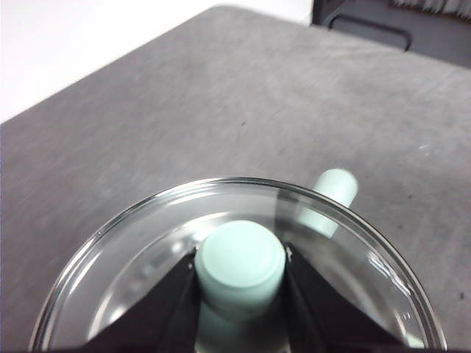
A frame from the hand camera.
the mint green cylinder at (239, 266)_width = 0.028 m
